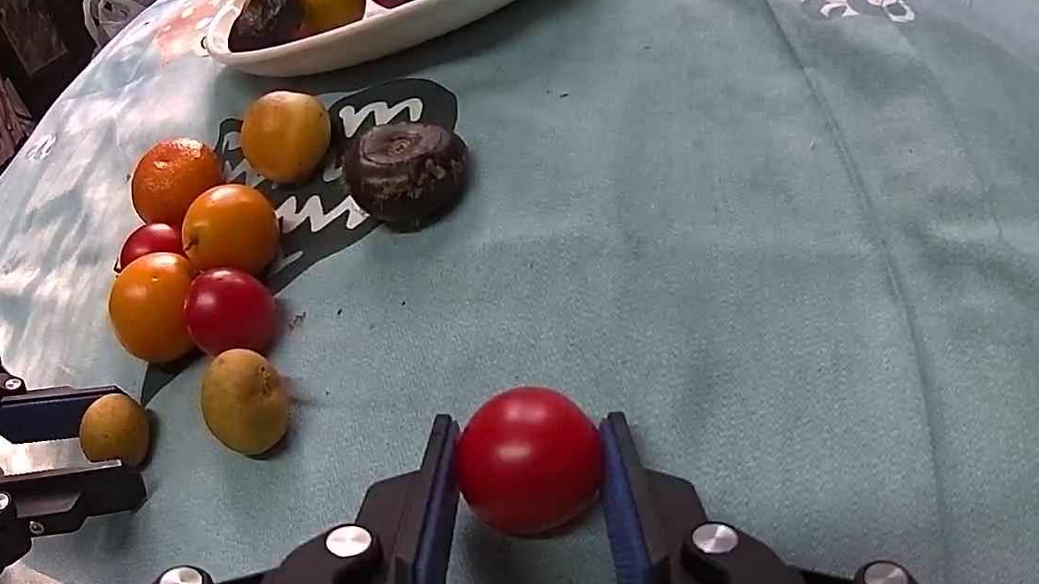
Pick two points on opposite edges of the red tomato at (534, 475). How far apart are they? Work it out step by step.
Real size ≈ 3.1 cm
Opposite edges: (505, 391), (555, 532)
Size in pixels = √((555 − 505)² + (532 − 391)²) = 150 px
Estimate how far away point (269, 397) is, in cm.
14.2
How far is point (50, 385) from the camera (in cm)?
18.9
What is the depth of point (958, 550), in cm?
8.7
